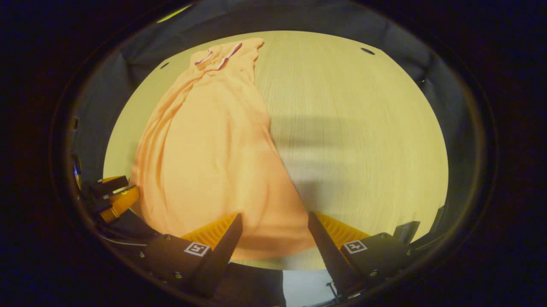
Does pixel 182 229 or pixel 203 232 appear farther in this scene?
pixel 182 229

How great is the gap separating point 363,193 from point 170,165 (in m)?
0.27

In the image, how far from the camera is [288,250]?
124mm

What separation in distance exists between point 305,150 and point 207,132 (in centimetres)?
13.4

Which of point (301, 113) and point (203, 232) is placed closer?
point (203, 232)

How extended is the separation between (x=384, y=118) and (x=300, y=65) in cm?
18.4

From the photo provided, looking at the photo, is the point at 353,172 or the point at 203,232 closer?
the point at 203,232

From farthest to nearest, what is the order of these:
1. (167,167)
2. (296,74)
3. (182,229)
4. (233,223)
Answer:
(296,74) > (167,167) > (182,229) > (233,223)

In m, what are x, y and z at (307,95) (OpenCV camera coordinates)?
(0.048, -0.102, 0.178)

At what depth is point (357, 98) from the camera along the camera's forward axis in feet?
0.55

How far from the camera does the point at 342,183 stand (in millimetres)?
139

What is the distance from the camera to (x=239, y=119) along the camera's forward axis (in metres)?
0.17

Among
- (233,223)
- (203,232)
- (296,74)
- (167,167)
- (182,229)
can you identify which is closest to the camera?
(203,232)

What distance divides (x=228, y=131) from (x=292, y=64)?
0.20 meters

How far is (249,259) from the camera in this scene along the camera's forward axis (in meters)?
0.12

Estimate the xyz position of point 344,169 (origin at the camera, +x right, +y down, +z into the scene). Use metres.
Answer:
(0.080, 0.017, 0.143)

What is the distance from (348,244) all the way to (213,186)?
6.01 inches

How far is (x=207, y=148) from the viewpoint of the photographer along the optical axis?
164 mm

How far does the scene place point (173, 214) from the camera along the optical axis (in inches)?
5.71

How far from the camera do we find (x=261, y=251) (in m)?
0.13

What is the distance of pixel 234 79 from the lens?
196mm

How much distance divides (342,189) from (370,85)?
0.22m

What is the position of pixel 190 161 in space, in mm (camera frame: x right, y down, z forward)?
(-114, 7, 162)
